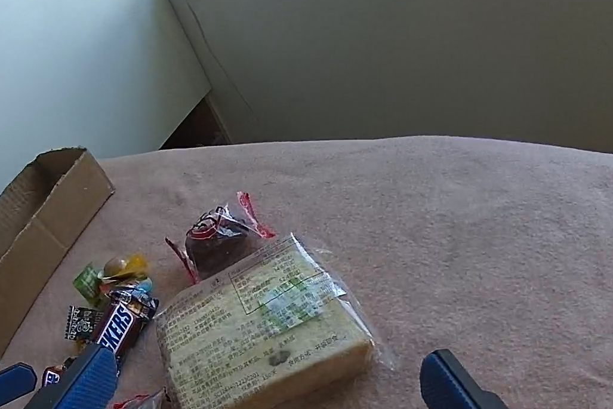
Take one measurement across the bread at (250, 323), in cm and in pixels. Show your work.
Physical size ≈ 7.9 cm
Edge pixels: (226, 270), (285, 400)
Size in pixels = √((285 - 226)² + (400 - 270)²) = 143 px
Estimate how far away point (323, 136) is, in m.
0.784
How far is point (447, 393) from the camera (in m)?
0.085
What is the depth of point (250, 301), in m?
0.196
